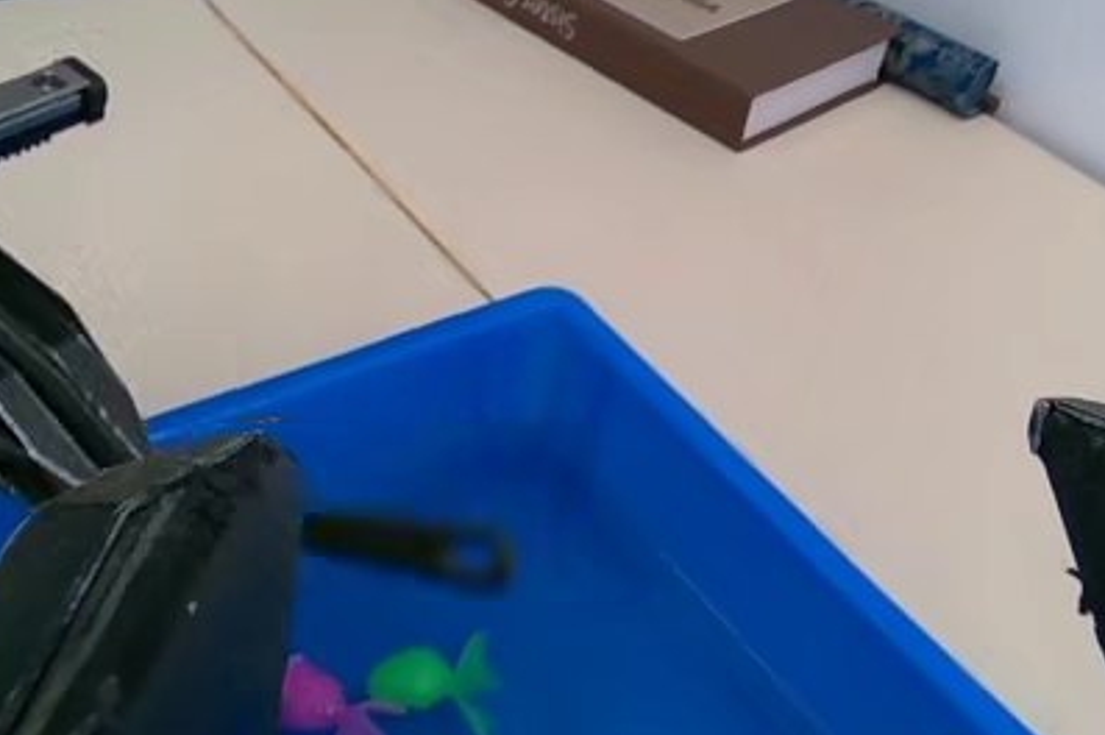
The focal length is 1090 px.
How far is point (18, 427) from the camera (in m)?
0.166
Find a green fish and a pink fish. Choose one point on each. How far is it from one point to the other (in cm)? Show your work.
Green fish: pixel (416, 677), depth ≈ 30.9 cm
Pink fish: pixel (318, 705), depth ≈ 29.3 cm
Offset across the image ≈ 2.4 cm
Depth offset = 30.9 - 29.3 = 1.6 cm
Straight-line distance = √(offset across the image² + depth offset²) = √(2.4² + 1.6²) = 2.9 cm
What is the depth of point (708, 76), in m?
0.620
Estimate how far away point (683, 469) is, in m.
0.329
